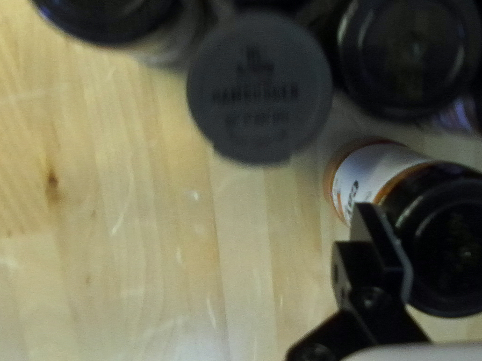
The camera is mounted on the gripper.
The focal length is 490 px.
<question>How about the grey-capped jar, does it exceed 0.019m across?</question>
<answer>yes</answer>
